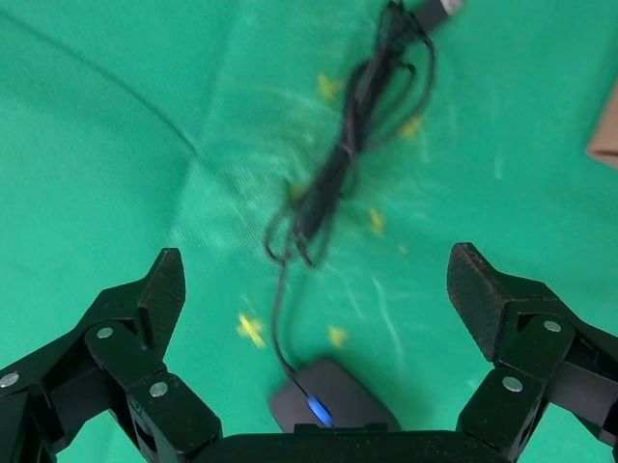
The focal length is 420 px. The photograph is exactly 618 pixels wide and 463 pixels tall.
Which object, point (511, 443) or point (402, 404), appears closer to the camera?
point (511, 443)

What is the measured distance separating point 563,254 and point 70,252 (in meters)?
0.33

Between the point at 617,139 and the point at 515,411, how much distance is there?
0.28m

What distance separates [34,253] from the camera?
0.21 meters

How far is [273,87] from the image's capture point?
0.23m

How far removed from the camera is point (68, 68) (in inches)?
7.70

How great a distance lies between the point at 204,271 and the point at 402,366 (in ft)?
0.51

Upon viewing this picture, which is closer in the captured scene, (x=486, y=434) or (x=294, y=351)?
(x=486, y=434)

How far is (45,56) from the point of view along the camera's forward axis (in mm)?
192

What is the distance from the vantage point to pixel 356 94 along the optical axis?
0.24m

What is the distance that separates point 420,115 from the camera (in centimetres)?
25.4

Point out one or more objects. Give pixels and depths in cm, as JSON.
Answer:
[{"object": "mouse", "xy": [335, 405], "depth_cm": 28.3}]

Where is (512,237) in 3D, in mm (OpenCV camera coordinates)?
(140, 4, 297)

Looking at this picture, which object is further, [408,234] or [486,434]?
[408,234]

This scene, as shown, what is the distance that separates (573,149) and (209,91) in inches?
9.62

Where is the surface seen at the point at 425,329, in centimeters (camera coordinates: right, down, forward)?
(8.1, 6.8, 29.7)

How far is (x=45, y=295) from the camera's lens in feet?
0.72

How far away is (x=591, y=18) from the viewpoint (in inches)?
10.71
